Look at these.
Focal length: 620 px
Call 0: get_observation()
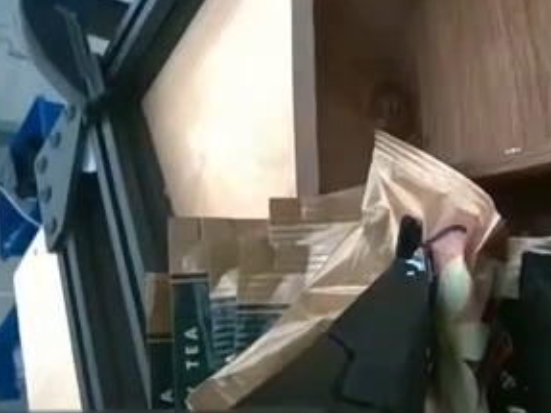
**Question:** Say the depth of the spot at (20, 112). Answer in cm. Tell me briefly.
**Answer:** About 311.4 cm.

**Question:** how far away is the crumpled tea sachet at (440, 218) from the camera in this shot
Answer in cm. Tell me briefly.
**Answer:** Close to 10.1 cm.

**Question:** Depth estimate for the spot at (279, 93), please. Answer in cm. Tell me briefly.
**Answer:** 22.3 cm or so.

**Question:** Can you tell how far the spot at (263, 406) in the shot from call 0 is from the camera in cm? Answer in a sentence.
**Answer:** Its depth is about 6.4 cm.

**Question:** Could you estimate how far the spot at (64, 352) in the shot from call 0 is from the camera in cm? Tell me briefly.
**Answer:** Roughly 35.5 cm.

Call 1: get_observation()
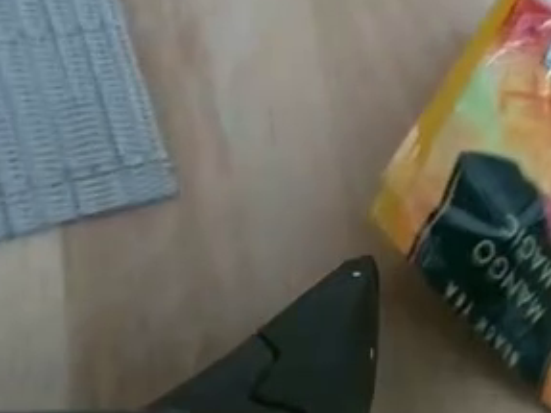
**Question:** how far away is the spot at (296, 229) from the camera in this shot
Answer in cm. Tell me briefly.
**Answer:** Depth: 10.5 cm.

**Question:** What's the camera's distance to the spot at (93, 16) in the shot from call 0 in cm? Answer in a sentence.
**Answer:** It's roughly 32.1 cm from the lens.

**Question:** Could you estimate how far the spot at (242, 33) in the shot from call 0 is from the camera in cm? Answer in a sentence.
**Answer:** It's 24.6 cm away.

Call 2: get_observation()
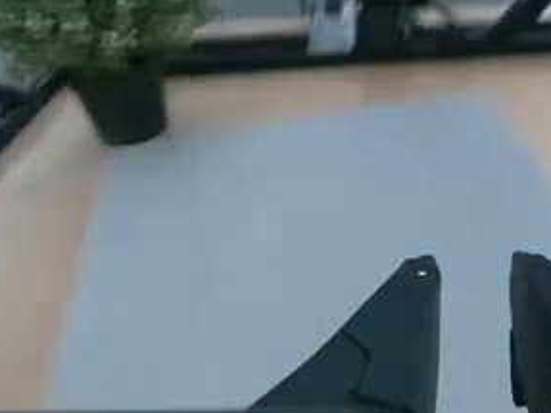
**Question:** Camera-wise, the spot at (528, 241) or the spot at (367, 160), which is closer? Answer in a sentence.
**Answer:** The closer one is the spot at (528, 241).

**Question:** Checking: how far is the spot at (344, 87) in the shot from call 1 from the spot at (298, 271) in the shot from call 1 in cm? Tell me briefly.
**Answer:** Straight line: 3.6 cm.

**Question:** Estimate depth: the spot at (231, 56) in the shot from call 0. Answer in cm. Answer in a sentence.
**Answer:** It's 25.0 cm away.

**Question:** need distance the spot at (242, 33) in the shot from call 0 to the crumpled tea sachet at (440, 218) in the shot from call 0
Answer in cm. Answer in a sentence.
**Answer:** That's roughly 16.5 cm.

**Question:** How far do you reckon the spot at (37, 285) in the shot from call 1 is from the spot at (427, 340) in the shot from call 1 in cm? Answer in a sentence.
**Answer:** The distance is about 6.0 cm.

